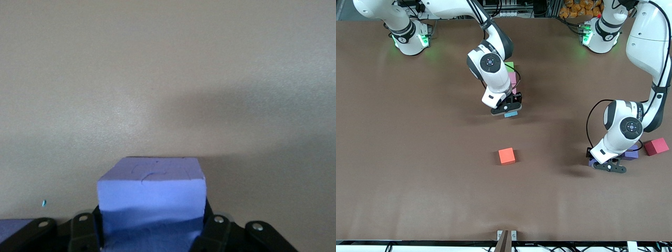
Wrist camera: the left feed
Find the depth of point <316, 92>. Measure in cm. 16.1 cm
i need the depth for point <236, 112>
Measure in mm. 166 mm
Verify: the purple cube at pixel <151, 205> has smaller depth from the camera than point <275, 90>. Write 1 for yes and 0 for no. 1
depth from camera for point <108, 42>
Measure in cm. 17.0 cm
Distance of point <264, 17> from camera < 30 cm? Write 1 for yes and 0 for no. 1
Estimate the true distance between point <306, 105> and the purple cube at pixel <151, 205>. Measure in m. 0.144 m
